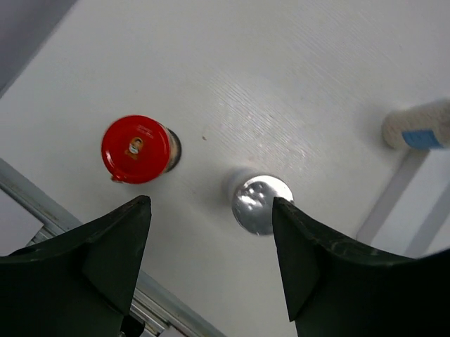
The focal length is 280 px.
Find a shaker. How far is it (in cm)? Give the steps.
Location: (261, 203)
Edge pixels: (238, 222), (269, 174)
Apparent span = √((269 - 238)² + (222 - 174)²) = 57 px
Physical span ≈ 5.4 cm
Depth = focal length × physical span / apparent span = 280 × 5.4 / 57 = 26.5 cm
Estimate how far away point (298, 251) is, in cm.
9.4
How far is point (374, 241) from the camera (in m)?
0.416
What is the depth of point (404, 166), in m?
0.407
